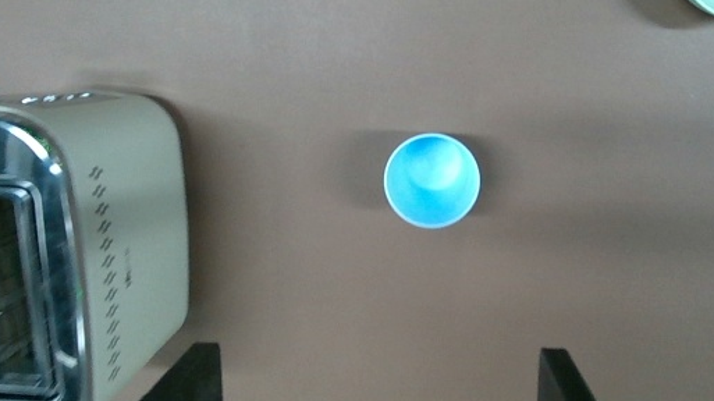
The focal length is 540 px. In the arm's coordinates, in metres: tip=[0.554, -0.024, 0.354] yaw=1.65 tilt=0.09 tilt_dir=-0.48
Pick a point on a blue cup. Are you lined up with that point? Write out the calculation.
Blue cup: at (430, 180)
Where the gripper would land: (422, 177)
Gap right in the image ≈ 0.008 m
Gap up in the image ≈ -0.004 m
Image right, in the arm's axes = (cos(yaw), sin(yaw)) = (cos(1.65), sin(1.65)) = (-0.079, 0.997)
Image up, in the arm's axes = (-sin(yaw), cos(yaw)) = (-0.997, -0.079)
Move = gap right × image right + gap up × image up = 0.008 × (-0.079, 0.997) + (-0.004) × (-0.997, -0.079) = (0.003, 0.008) m
Target = tip + move = (0.554, -0.024) + (0.003, 0.008) = (0.557, -0.016) m
Length of the move = √(0.003² + 0.008²) = 0.009 m
Lined up (within 0.02 m)? 0.009 < 0.02, so yes
